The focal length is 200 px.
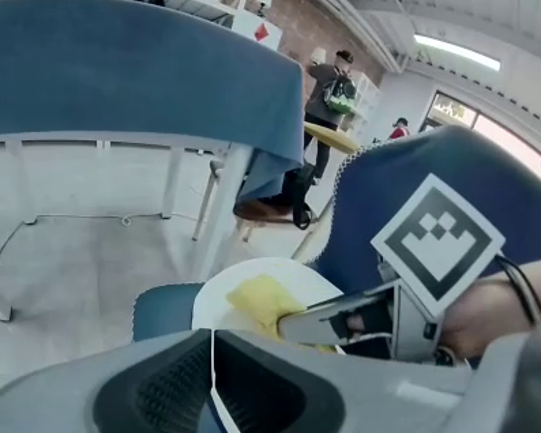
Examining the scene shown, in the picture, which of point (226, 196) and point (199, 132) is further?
point (226, 196)

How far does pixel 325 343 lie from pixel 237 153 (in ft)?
1.37

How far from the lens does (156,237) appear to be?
87.6 cm

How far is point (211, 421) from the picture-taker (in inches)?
5.78

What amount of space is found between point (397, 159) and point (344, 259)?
20.8 cm

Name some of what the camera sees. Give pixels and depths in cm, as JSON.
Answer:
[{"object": "cloth", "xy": [259, 296], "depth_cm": 21.8}]

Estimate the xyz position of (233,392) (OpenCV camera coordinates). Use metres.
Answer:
(-0.013, 0.086, 0.080)

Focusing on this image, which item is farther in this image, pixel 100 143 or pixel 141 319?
pixel 100 143

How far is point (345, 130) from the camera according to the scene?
4.25 meters

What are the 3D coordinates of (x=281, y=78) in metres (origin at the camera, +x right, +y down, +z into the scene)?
(0.032, -0.260, 0.363)

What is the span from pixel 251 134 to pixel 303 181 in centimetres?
24.7

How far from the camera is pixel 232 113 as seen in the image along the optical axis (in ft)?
1.13

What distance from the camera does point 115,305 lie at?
529 mm

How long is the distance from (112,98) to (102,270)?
0.69 metres

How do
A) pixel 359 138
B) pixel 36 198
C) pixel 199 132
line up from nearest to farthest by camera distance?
pixel 199 132 < pixel 36 198 < pixel 359 138

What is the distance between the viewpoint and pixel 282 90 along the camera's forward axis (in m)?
0.38

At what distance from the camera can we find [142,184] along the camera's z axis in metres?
1.18

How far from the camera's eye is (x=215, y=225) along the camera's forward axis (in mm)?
555
